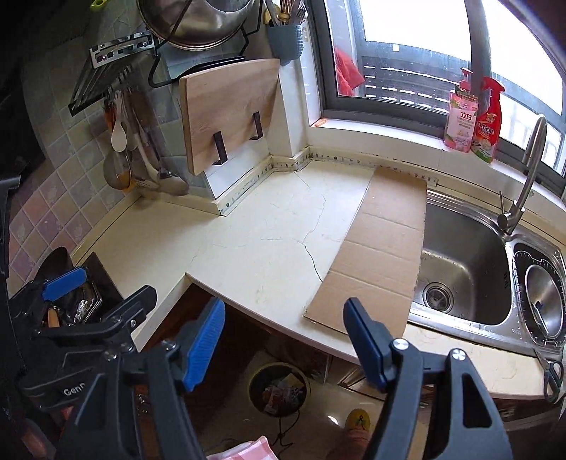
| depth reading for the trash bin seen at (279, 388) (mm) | 806 |
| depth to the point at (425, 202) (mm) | 466 |
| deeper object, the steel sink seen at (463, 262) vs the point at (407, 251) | steel sink seen at (463, 262) |
